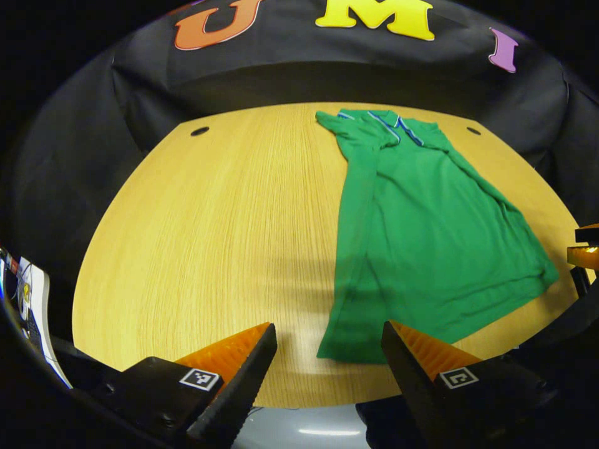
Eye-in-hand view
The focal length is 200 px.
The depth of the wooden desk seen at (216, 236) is twenty-two centimetres.
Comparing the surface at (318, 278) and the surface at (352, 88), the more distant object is the surface at (352, 88).
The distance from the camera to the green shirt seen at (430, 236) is eighteen centimetres.
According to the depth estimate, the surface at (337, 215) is twenty-one centimetres from the camera.
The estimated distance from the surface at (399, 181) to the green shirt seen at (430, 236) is ten centimetres.
